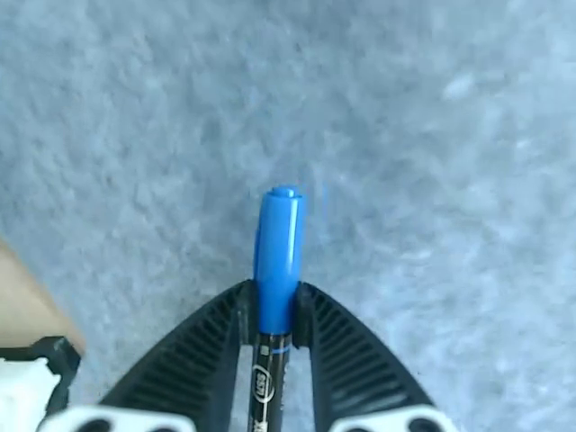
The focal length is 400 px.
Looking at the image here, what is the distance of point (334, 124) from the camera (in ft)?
0.406

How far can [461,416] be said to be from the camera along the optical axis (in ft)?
0.468

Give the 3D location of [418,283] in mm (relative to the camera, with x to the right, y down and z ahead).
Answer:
(39, 22, 134)

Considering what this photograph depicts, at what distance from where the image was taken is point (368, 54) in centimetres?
11.9

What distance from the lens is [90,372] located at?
0.142 metres

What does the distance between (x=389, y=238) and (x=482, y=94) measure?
0.052 meters

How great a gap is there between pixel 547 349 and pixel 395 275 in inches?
2.30

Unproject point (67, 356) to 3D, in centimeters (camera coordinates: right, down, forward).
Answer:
(-7.9, 4.8, 13.9)

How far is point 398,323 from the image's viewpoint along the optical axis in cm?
13.6

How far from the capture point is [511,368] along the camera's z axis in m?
0.139

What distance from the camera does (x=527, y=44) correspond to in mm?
118

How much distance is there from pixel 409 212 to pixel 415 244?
0.035ft

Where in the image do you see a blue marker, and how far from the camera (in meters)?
(278, 251), 0.116 meters

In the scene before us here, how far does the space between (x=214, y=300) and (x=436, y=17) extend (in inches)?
4.02

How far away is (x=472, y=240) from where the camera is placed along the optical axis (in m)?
0.130
